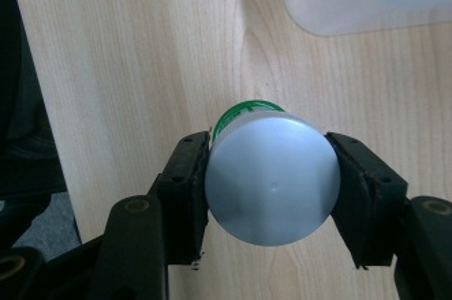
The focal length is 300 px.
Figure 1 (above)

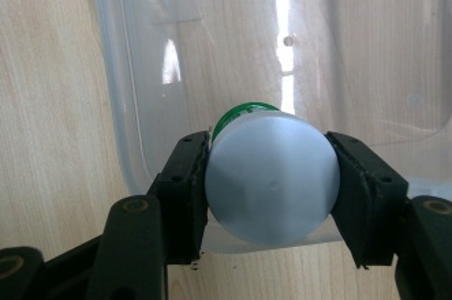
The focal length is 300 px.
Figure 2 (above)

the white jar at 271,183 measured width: 39 mm
